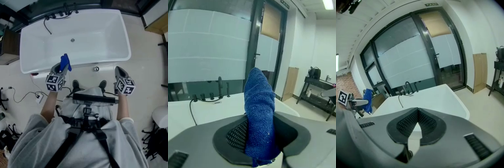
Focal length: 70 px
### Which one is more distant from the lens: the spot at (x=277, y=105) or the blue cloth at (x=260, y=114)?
The spot at (x=277, y=105).

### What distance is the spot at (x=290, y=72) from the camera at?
Around 59.5 in.

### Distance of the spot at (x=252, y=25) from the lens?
Around 39.2 in.

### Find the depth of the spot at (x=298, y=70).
Around 68.4 in.

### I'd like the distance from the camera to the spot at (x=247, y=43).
Around 44.6 in.

